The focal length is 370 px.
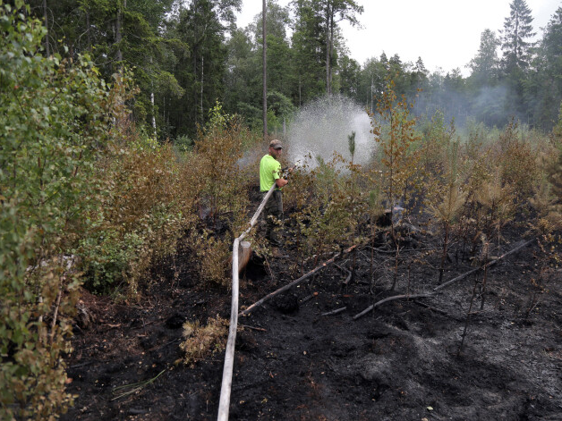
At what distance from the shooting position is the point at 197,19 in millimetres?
25149

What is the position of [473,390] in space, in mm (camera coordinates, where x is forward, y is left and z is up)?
(3071, -1607, -1498)

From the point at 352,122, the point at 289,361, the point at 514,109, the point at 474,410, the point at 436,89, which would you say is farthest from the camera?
the point at 436,89

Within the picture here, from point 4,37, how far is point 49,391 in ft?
5.81

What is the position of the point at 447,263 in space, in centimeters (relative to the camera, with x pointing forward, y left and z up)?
(583, -264, -83)

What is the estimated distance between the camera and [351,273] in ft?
16.9

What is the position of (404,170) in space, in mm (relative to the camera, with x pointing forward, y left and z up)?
(4454, -1485, 486)

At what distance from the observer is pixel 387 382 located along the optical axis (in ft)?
10.2

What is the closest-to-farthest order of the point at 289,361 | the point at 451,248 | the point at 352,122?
1. the point at 289,361
2. the point at 451,248
3. the point at 352,122

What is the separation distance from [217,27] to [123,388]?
2729 cm

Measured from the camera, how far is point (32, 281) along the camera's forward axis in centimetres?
243

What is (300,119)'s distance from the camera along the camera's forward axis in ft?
70.2

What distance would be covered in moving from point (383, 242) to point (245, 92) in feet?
98.7

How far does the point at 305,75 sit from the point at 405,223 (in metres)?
26.3

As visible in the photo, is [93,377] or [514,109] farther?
[514,109]

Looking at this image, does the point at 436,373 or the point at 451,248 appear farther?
the point at 451,248

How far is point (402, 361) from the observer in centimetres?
338

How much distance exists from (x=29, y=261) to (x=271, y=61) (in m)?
36.3

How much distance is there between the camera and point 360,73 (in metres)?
51.9

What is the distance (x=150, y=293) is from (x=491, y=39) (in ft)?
213

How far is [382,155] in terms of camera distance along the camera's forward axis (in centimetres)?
1069

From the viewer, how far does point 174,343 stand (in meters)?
3.67

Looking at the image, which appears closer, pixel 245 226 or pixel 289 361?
pixel 289 361
